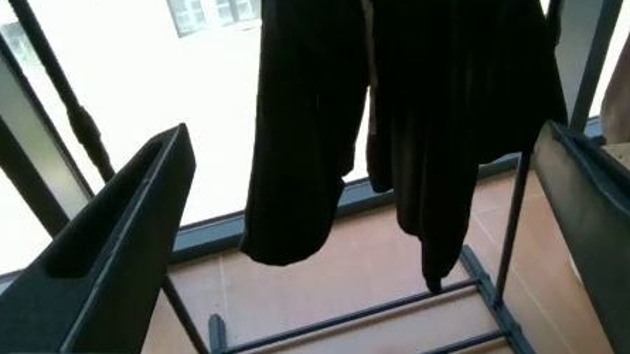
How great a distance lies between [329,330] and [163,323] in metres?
0.52

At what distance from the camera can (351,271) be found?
145.3 cm

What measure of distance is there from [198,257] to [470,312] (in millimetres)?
906

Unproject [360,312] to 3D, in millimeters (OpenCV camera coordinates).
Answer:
(130, 383, 1325)

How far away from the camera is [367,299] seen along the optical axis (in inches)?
53.96

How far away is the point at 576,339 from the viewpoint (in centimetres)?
118.7

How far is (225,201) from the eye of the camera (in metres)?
1.67

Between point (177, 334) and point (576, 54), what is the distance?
147.2cm

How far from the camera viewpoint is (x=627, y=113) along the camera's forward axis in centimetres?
148.8

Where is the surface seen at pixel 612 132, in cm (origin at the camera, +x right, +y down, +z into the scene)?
(105.9, -15.9, 158.9)

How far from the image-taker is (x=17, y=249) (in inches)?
65.02

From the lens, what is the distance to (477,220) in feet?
5.00

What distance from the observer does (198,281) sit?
59.63 inches

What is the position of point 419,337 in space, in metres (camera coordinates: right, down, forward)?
(0.285, 0.435, 1.260)

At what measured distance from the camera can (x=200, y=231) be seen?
1.63 meters

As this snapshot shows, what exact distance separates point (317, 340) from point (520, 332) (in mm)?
538
